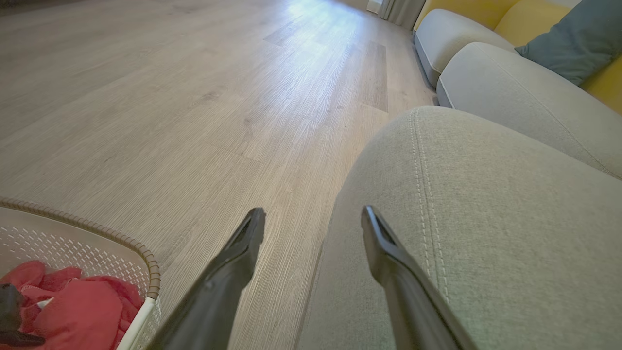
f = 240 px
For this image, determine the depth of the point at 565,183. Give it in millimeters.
222 mm
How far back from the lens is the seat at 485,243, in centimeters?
15.6 cm
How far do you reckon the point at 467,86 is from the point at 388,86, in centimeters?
42.2 cm
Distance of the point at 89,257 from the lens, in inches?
11.9 in
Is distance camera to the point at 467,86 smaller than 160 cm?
yes
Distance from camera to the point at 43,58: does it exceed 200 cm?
no
